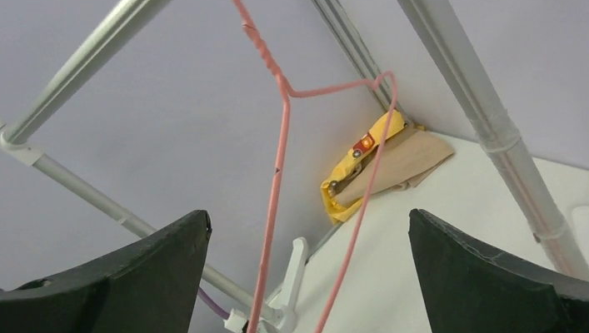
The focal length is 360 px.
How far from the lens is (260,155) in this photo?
753mm

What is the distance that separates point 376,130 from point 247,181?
0.967 feet

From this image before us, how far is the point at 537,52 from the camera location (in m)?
0.456

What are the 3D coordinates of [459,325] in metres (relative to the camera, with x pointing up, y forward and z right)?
(-0.044, 0.096, 0.046)

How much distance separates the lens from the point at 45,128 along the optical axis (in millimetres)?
585

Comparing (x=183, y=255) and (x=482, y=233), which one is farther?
(x=482, y=233)

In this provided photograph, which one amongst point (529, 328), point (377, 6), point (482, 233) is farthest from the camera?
point (377, 6)

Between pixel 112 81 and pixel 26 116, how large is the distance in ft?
0.792

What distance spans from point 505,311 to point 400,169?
2.269 ft

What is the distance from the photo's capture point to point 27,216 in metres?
0.608

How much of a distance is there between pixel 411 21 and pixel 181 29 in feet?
1.785

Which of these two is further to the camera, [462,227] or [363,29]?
[363,29]

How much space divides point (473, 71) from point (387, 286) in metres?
0.505

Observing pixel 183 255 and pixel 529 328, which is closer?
pixel 529 328

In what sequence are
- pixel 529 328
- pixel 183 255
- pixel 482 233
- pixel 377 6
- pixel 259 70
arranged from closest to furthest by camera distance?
pixel 529 328 < pixel 183 255 < pixel 482 233 < pixel 377 6 < pixel 259 70

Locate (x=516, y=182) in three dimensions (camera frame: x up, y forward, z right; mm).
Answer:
(-11, 229, 146)

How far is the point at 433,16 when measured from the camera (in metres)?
0.170

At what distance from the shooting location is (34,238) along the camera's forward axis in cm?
62.1

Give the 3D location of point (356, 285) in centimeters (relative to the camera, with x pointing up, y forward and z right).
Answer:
(-22.1, 65.5, 11.4)

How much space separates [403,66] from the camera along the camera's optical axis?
27.89 inches

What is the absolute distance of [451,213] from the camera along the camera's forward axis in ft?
2.064

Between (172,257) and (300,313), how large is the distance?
638mm

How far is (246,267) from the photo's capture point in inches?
31.97
